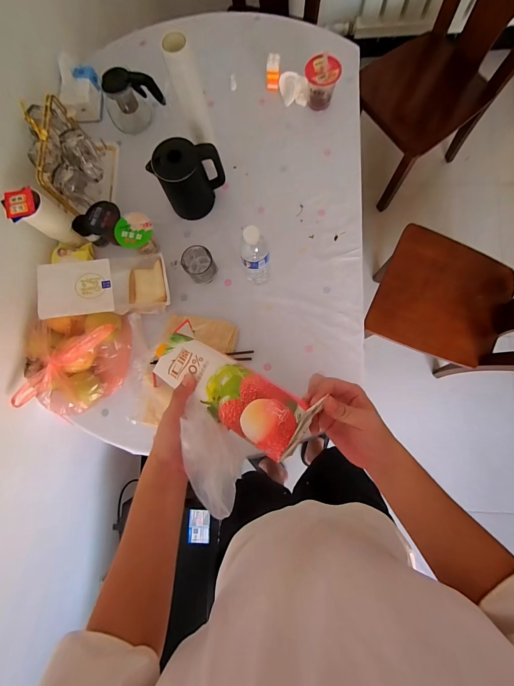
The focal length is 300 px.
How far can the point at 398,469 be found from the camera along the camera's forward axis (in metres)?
0.381

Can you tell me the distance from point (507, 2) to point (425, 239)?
0.823 meters

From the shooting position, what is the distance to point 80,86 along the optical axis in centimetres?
84.1

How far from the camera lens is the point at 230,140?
0.864m

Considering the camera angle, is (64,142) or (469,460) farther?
(469,460)

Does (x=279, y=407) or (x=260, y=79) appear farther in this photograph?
(x=260, y=79)

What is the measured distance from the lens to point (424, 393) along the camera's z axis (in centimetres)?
151.3

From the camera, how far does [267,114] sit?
2.844 ft

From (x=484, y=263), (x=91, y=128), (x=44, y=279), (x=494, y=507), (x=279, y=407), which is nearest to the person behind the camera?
(x=279, y=407)

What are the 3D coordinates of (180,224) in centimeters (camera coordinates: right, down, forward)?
(-20.9, -32.5, 83.5)

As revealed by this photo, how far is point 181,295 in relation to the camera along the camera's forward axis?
31.18 inches

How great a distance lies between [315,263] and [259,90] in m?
0.548

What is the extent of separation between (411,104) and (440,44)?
21.2 cm

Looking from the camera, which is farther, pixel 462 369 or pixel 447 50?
pixel 447 50

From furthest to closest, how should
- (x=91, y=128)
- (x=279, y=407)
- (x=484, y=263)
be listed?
1. (x=484, y=263)
2. (x=91, y=128)
3. (x=279, y=407)

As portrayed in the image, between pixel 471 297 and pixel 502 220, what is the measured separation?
83.8 cm

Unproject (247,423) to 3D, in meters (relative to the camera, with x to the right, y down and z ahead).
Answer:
(-0.012, 0.098, 0.367)

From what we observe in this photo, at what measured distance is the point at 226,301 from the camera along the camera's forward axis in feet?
2.668

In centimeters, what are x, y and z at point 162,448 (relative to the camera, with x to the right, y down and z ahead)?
(-12.3, 13.8, 39.8)

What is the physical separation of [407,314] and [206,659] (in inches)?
40.83

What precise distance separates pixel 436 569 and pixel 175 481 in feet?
1.121

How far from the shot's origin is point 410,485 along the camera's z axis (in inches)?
14.98

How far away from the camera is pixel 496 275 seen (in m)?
1.044
